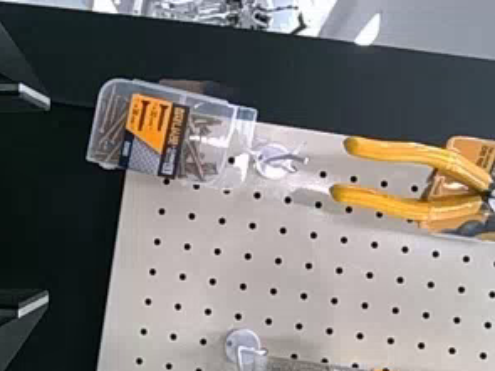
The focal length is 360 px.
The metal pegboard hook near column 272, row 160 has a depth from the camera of 0.35 m.
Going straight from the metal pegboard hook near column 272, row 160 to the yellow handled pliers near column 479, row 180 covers 0.16 m.
